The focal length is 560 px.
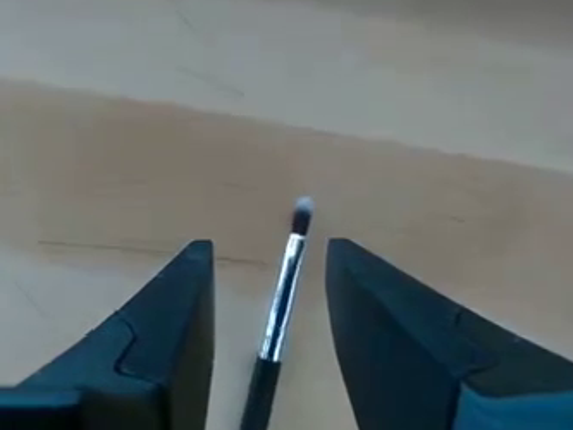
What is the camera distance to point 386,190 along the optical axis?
13.2 cm

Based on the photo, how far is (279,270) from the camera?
0.13 metres

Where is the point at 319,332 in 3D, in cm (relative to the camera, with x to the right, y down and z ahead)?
(0.7, 2.7, 13.4)

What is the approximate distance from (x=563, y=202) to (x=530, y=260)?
0.050 ft

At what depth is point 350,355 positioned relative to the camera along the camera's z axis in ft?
0.31

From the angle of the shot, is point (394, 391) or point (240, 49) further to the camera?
point (240, 49)

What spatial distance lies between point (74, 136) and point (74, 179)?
0.034ft

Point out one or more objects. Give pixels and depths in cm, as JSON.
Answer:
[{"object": "stick", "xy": [284, 289], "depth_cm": 13.3}]

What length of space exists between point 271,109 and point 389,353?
0.225 ft

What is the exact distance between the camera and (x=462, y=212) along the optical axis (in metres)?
0.13

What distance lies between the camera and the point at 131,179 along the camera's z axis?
0.425ft

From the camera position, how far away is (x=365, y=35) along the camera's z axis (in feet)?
0.42

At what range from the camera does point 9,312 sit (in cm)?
13.0

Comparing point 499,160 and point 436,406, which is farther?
point 499,160

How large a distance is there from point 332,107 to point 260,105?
0.02 metres

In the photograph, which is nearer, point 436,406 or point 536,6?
point 436,406

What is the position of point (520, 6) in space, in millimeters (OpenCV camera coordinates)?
(53, -48, 131)

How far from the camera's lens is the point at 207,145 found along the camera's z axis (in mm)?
130
